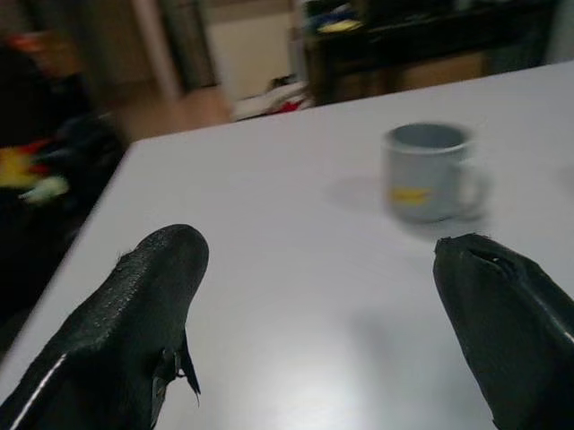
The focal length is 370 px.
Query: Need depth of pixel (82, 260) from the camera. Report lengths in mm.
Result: Depth: 405 mm.
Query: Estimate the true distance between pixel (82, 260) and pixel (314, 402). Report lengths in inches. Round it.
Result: It comes to 12 in.
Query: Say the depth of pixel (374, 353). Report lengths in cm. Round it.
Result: Roughly 25 cm from the viewpoint.
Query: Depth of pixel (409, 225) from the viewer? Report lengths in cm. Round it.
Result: Approximately 36 cm.
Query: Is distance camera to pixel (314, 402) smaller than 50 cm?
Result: yes
